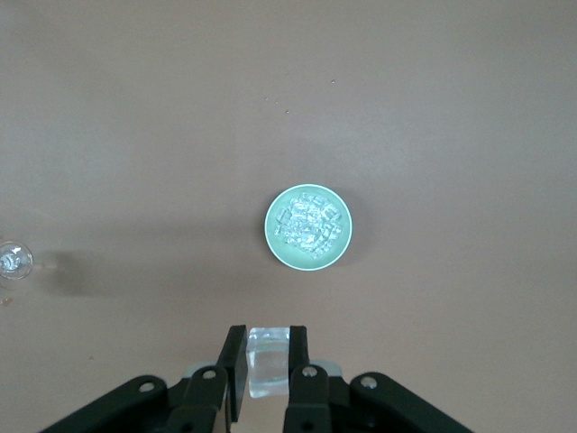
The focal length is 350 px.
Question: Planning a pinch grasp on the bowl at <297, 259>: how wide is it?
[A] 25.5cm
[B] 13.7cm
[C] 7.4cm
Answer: [B] 13.7cm

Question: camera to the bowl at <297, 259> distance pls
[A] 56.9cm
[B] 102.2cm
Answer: [A] 56.9cm

